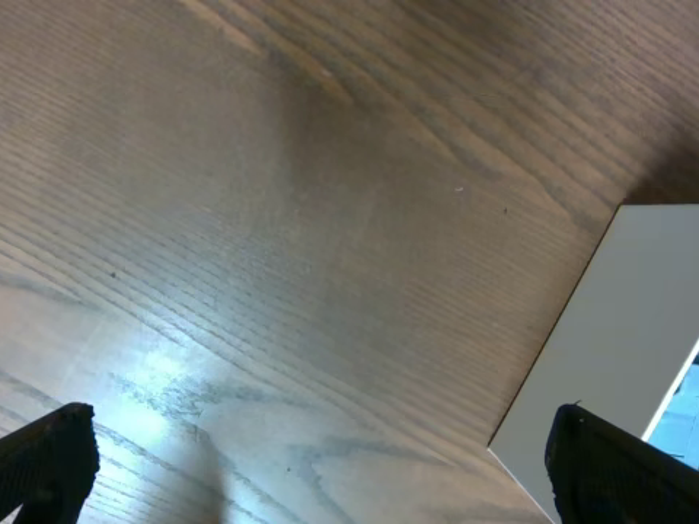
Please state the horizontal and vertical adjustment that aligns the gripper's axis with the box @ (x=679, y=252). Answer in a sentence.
Shift 19.3 centimeters to the right and 3.2 centimeters down.

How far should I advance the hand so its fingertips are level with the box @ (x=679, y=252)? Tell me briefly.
Close to 15.4 centimeters.

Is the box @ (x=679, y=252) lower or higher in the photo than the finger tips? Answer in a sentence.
In the photo, the box @ (x=679, y=252) appears higher than the finger tips.

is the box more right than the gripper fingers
yep

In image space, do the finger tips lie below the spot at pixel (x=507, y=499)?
Nope.

